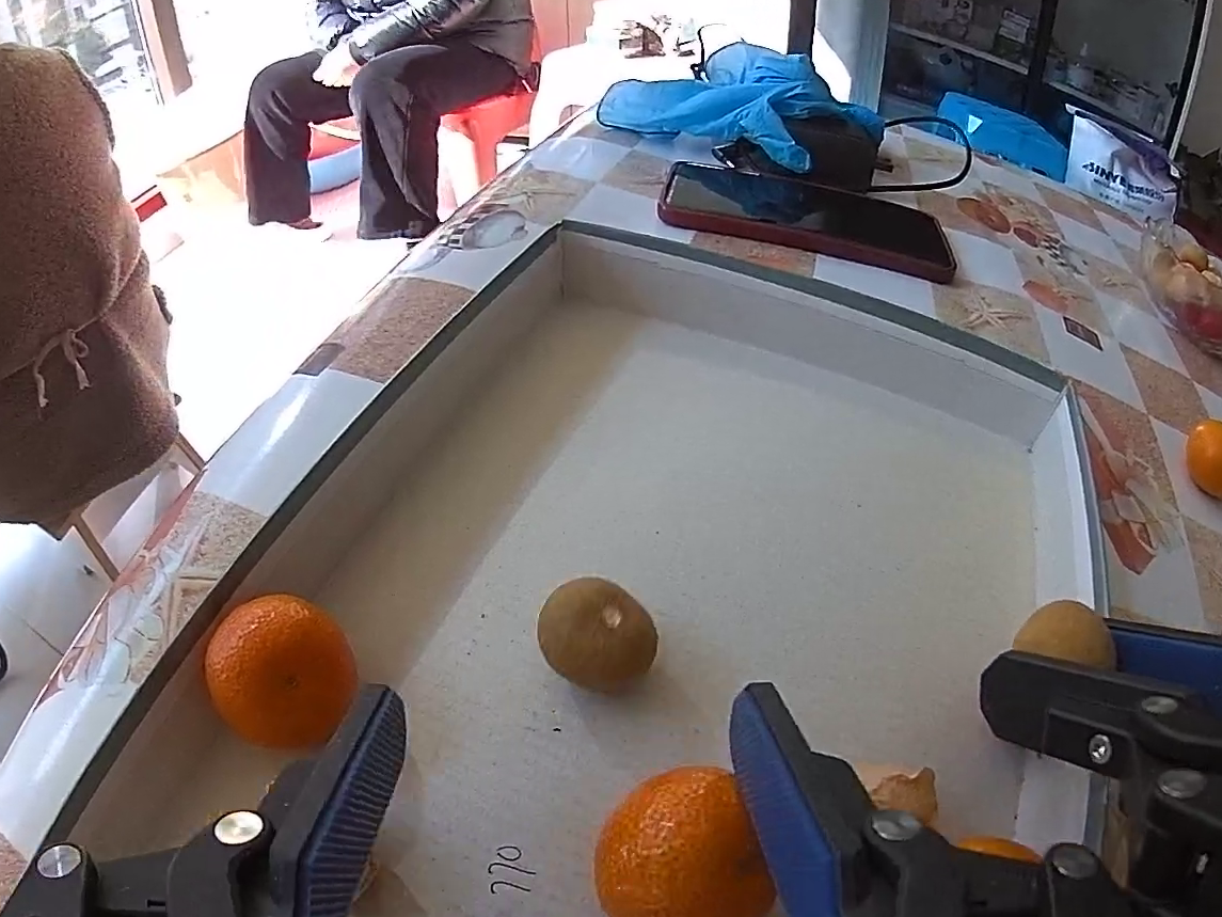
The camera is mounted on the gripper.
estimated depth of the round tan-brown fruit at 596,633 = 5.6 inches
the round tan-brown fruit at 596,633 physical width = 1.1 inches
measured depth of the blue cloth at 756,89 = 12.8 inches
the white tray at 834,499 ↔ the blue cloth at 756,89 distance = 11.6 inches
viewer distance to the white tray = 7.6 inches
